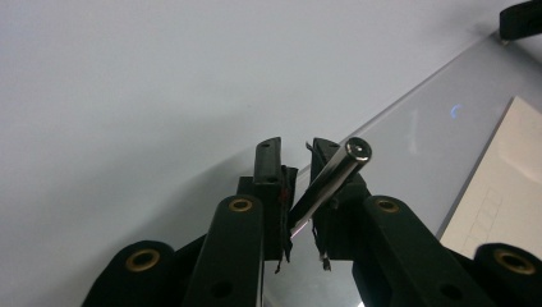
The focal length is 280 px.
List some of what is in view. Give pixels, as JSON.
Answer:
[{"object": "shiny metal pin", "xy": [332, 175]}]

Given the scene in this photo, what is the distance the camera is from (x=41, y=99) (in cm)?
11.8

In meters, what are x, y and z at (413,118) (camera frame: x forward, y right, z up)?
(0.178, 0.092, 0.023)

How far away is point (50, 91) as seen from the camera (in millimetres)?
121

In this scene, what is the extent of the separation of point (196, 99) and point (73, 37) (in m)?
0.07

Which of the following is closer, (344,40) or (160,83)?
(160,83)

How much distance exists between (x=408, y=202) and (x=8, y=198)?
169 millimetres

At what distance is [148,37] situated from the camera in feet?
0.50

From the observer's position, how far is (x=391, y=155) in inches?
6.14

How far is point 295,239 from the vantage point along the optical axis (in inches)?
4.56

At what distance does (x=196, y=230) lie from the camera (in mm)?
108

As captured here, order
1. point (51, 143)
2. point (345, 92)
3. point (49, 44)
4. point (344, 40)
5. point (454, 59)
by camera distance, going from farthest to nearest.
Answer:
point (454, 59), point (344, 40), point (345, 92), point (49, 44), point (51, 143)

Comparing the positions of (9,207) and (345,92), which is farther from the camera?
(345,92)

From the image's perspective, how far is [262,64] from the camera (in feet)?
0.55

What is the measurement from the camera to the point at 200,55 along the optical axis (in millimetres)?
157

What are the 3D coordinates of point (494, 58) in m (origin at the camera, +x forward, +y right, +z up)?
(0.256, 0.207, 0.089)

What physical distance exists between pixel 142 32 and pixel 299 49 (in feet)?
0.31

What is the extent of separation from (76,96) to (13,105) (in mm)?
22
